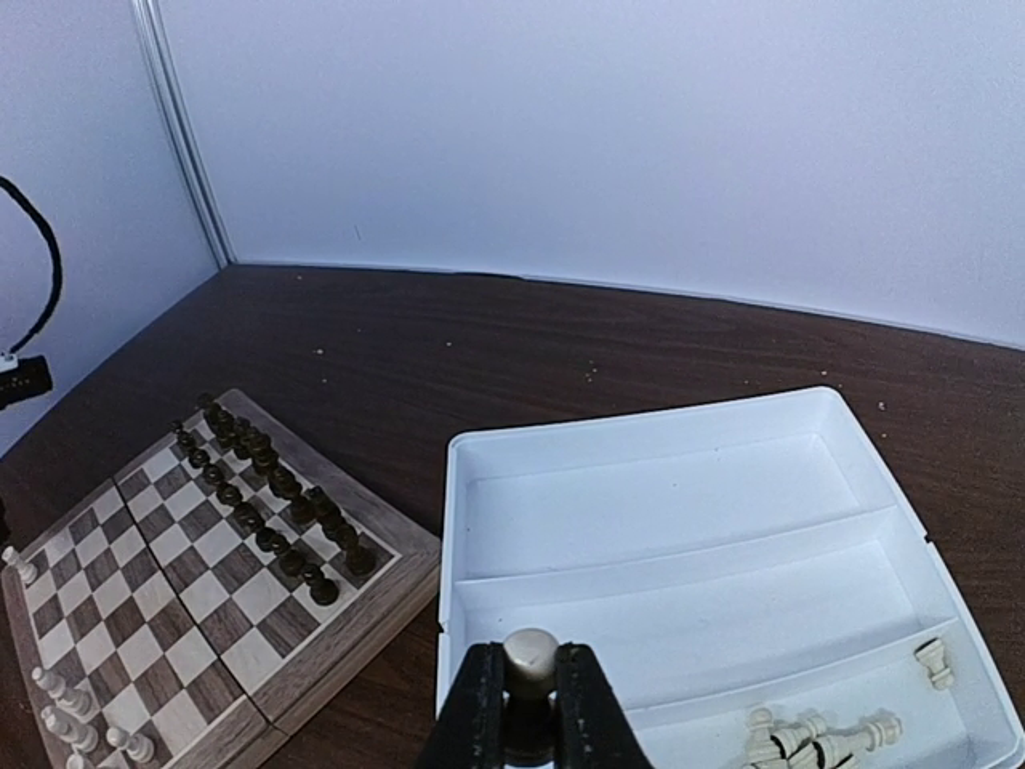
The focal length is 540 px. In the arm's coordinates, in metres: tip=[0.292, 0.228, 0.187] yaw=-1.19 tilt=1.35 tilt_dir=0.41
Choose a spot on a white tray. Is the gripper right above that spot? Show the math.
White tray: at (739, 556)
Spot straight below the gripper: (529, 671)
Offset right in the image ≈ 0.097 m
Offset up in the image ≈ 0.122 m
Image right, in the arm's axes = (cos(yaw), sin(yaw)) = (cos(-1.19), sin(-1.19)) = (0.372, -0.928)
Image up, in the arm's axes = (-sin(yaw), cos(yaw)) = (0.928, 0.372)
Move = offset right · image right + offset up · image up = 0.097 · (0.372, -0.928) + 0.122 · (0.928, 0.372) = (0.149, -0.045) m
New position = tip + move = (0.292, 0.228) + (0.149, -0.045) = (0.441, 0.183) m
Length of the move = √(0.149² + (-0.045)²) = 0.156 m
Lined up (within 0.02 m)? 0.156 ≥ 0.02, so no
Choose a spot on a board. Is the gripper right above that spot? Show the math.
Board: at (204, 649)
Spot straight below the gripper: (529, 671)
Offset right in the image ≈ -0.207 m
Offset up in the image ≈ 0.067 m
Image right, in the arm's axes = (cos(yaw), sin(yaw)) = (cos(-1.19), sin(-1.19)) = (0.372, -0.928)
Image up, in the arm's axes = (-sin(yaw), cos(yaw)) = (0.928, 0.372)
Move = offset right · image right + offset up · image up = -0.207 · (0.372, -0.928) + 0.067 · (0.928, 0.372) = (-0.015, 0.217) m
New position = tip + move = (0.292, 0.228) + (-0.015, 0.217) = (0.277, 0.445) m
Length of the move = √((-0.015)² + 0.217²) = 0.218 m
Lined up (within 0.02 m)? 0.218 ≥ 0.02, so no
